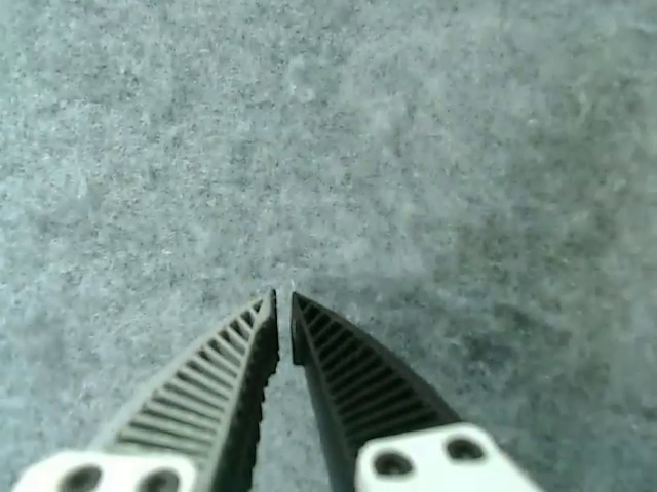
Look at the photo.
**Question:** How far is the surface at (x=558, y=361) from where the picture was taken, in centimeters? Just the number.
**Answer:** 13.7

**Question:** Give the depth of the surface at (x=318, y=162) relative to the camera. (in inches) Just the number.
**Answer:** 5.8

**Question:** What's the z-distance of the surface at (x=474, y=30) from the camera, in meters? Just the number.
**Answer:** 0.155

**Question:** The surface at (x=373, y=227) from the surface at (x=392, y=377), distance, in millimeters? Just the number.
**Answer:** 59

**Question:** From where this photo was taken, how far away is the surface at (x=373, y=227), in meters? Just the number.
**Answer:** 0.143

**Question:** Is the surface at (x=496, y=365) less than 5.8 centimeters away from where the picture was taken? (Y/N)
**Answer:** N.

